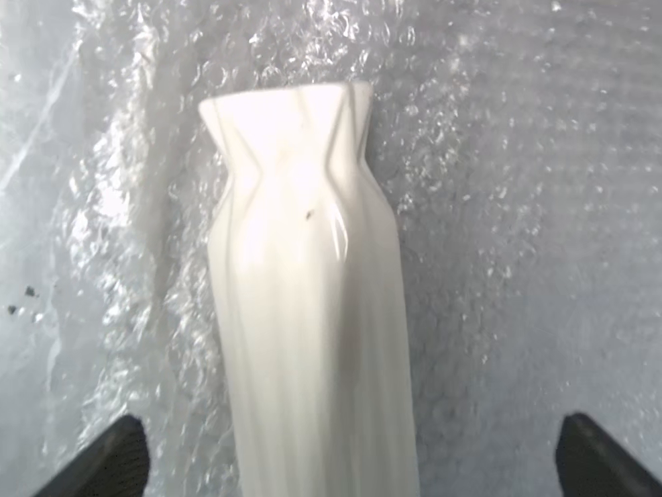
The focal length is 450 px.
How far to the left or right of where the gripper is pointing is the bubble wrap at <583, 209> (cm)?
Something like 12cm right.

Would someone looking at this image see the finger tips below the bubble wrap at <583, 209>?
Yes.

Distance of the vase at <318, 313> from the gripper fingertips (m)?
Something like 0.03m.

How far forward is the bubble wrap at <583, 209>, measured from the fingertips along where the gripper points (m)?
Estimated 0.14m.

